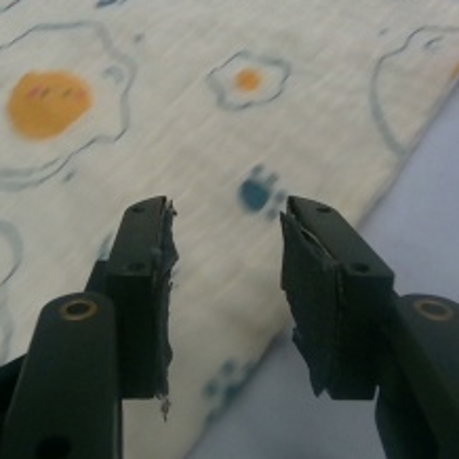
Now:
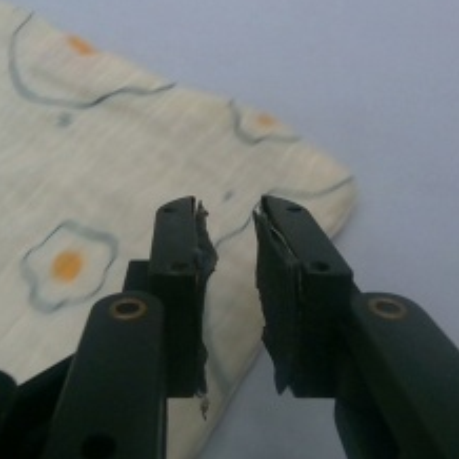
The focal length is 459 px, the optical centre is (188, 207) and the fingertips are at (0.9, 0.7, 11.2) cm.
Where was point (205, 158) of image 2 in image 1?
[357, 9]
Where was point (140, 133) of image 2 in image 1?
out of view
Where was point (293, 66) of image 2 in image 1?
out of view
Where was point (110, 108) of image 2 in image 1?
out of view
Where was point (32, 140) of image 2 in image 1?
out of view
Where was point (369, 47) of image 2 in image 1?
out of view
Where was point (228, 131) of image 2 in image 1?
out of view
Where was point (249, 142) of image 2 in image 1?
out of view
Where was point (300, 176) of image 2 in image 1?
[446, 16]
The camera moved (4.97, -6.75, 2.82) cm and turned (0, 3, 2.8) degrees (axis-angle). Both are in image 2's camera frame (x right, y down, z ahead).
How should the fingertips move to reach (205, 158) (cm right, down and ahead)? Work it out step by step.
In image 1: (357, 9)
Lens distortion: small
Without the rotation = (357, 9) rotated by (0, -3, -2.8) degrees = (321, 5)
Disparity in y = 5 - 158 = -153 px
Pixels from centre = 5 - 207 = -202 px
Depth = (focal length · move down - pixels from centre · move ahead) / disparity = (459 · (-6.75) - (-202) · 2.82) / (-153) = (-3098.25 - (-569.64)) / (-153) = -2528.61 / (-153) = 16.5 cm
Right of the camera = (x - centre x) · depth / focal length = (205 - 188) · 16.5 / 459 = 0.6 cm
Down from the camera = (y - centre y) · depth / focal length = (158 - 207) · 16.5 / 459 = -1.8 cm
From the fingertips = (right, down, depth) - fingertips = (0.6, -1.8, 16.5) - (0.9, 0.7, 11.2) = (-0.3, -2.5, 5.3) cm
Would the fingertips close on that exact spot? no
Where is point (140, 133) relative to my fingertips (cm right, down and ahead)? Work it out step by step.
In image 1: out of view, so can't triangulate
Estimated depth ≈ 17.0 cm
Right of the camera = (x - centre x) · depth / focal length = (140 - 188) · 17.0 / 459 = -1.8 cm
Down from the camera = (y - centre y) · depth / focal length = (133 - 207) · 17.0 / 459 = -2.7 cm
From the fingertips = (right, down, depth) - fingertips = (-1.8, -2.7, 17.0) - (0.9, 0.7, 11.2) = (-2.7, -3.4, 5.8) cm
Would the fingertips close on that exact spot? no
